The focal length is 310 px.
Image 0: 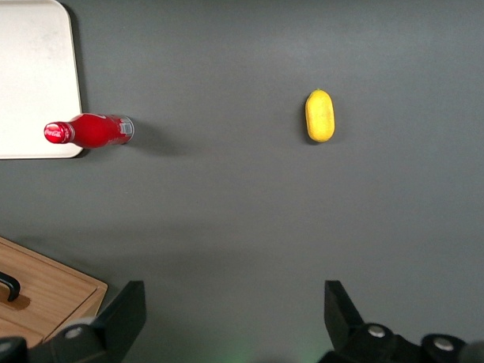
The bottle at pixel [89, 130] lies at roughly four hundred one millimetres from the camera.
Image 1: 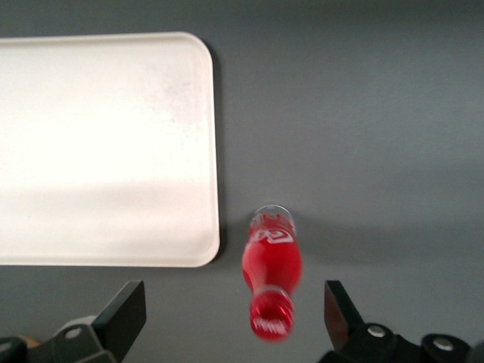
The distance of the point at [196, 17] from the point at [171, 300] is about three hundred thirty-four millimetres.
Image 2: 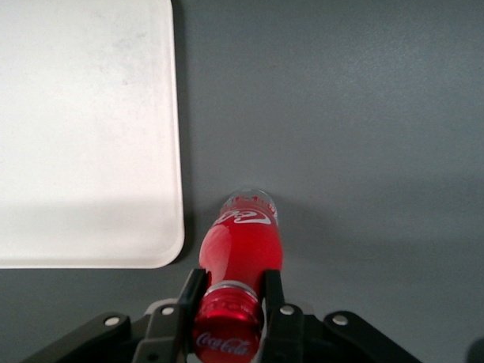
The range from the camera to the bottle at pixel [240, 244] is one hundred fifty-eight millimetres.
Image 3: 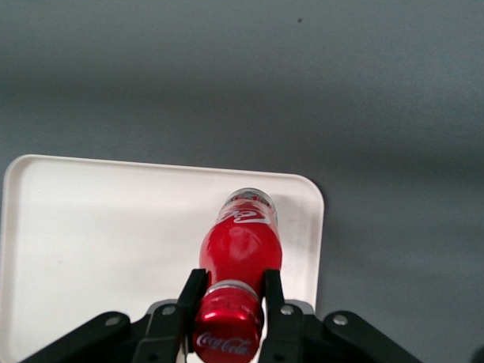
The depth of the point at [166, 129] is three hundred fifty-eight millimetres.
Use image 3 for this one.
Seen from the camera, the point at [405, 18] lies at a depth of three hundred twenty-four millimetres.
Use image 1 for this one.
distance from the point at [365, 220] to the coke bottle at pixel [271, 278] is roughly one hundred eighty-three millimetres
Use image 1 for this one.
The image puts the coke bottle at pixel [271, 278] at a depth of two hundred fifteen millimetres.
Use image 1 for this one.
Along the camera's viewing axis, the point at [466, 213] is three hundred thirty-nine millimetres out.
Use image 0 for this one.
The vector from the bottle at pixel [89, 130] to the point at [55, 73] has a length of two hundred thirty millimetres.
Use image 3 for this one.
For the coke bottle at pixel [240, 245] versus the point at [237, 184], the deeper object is the point at [237, 184].
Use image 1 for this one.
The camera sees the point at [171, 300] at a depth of three hundred eighty-five millimetres.
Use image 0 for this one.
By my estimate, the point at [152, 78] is five hundred forty millimetres from the camera.
